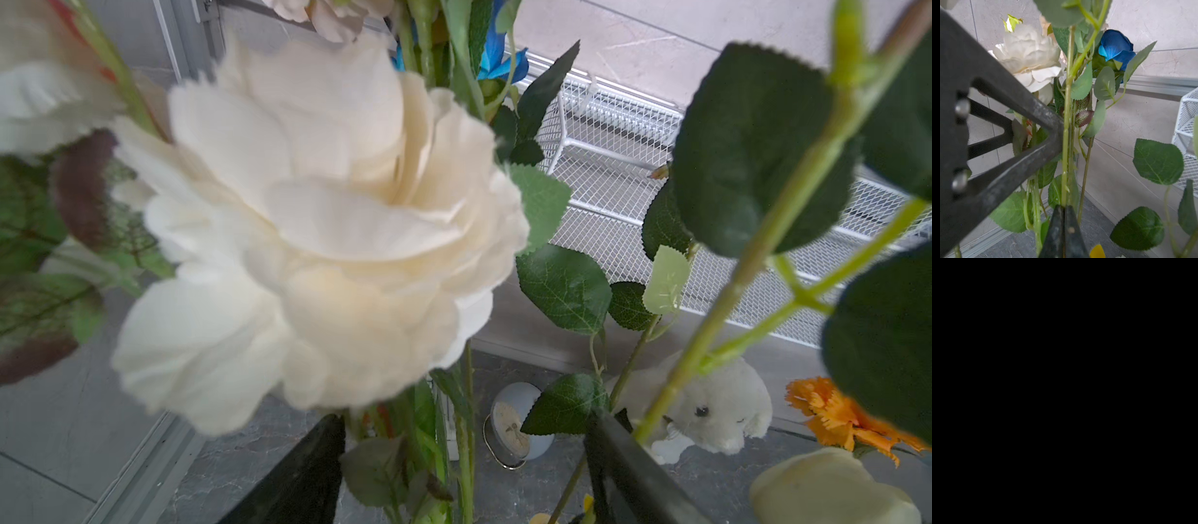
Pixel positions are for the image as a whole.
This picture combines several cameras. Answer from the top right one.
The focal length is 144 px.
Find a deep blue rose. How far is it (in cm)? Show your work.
Position in the image: (1116, 50)
Endpoints: (1108, 60), (1125, 36)
Span in the image = √((1125 − 1108)² + (60 − 36)²) = 29 px
Physical span ≈ 3.6 cm
Distance = focal length × physical span ÷ span in the image = 144 × 3.6 ÷ 29 = 17.9 cm
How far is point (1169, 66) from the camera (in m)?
0.297
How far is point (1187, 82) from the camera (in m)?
0.271
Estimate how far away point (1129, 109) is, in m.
0.384
